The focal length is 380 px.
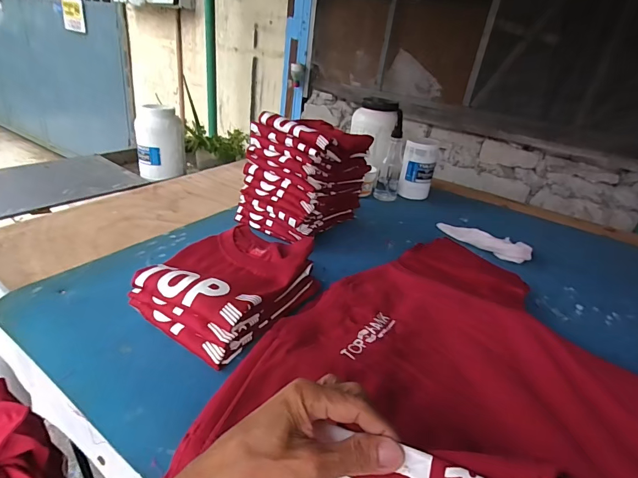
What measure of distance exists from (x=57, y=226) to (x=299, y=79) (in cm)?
127.6

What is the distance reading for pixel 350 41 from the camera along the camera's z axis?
5.242 feet

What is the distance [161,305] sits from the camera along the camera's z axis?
0.53 m

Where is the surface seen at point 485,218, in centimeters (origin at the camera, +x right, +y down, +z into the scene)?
(47.4, -5.9, 109.7)

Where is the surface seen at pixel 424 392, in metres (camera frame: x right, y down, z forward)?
(0.134, 0.195, 0.486)

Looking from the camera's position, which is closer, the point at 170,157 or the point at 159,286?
the point at 159,286

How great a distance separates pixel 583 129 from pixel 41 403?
5.309ft

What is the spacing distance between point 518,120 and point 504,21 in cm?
33.1

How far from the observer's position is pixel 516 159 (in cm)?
137.2

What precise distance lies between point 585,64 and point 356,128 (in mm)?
770

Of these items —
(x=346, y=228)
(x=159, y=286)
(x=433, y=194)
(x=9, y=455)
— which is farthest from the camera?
(x=433, y=194)

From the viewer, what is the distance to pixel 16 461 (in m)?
0.58

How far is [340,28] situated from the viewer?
1.59m

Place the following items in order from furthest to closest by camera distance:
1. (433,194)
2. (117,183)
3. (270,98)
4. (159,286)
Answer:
(270,98), (433,194), (117,183), (159,286)

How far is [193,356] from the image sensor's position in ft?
1.65

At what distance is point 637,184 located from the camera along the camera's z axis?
4.081 feet

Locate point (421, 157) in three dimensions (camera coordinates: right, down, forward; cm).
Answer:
(29.4, -23.6, 111.0)

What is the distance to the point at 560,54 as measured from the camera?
4.198ft

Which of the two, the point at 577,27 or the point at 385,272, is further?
the point at 577,27

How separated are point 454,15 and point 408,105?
0.33 m

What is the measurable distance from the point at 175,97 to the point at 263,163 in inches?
76.96

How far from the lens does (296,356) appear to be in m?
0.48

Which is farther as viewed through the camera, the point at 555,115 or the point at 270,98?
the point at 270,98
